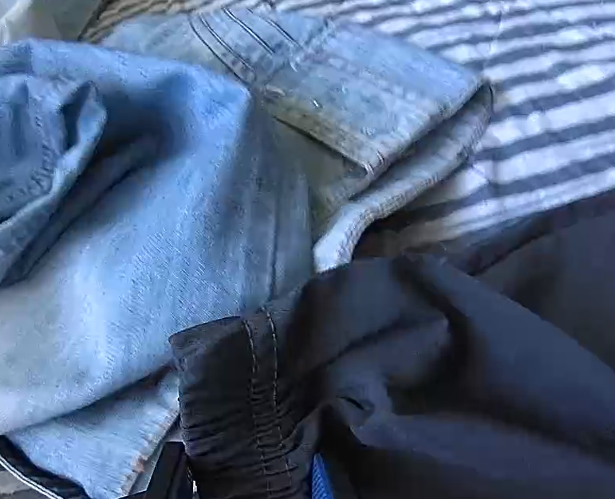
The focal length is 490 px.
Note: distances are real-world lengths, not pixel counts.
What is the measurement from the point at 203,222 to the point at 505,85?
0.631 ft

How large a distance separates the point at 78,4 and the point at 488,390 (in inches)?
18.95

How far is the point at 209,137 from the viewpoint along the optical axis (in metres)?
0.172

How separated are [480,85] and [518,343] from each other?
0.138 metres

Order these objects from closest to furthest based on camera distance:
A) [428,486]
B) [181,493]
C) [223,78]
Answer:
1. [181,493]
2. [428,486]
3. [223,78]

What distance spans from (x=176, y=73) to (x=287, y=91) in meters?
0.064

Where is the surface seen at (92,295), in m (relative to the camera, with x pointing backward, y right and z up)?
(-0.157, -0.074, -0.015)

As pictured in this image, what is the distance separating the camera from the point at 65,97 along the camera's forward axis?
17.2 cm

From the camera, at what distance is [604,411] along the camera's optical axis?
142mm

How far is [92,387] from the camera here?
138 mm

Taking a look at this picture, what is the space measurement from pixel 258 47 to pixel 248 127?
0.324 ft

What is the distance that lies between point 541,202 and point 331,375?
140 mm

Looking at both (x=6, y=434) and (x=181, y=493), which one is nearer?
(x=181, y=493)

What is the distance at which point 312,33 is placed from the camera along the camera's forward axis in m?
0.253

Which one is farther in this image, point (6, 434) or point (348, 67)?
point (348, 67)

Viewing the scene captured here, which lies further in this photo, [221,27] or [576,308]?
[221,27]

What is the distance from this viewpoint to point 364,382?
0.426 feet

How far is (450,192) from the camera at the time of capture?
0.220 m

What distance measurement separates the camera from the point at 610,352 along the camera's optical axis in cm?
15.8

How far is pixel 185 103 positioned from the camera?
7.16 inches

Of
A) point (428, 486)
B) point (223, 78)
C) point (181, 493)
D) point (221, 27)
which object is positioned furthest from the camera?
point (221, 27)

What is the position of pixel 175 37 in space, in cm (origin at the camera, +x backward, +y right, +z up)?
(-25.4, -7.1, 12.4)

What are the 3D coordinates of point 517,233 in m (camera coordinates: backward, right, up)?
(-0.187, 0.086, 0.009)
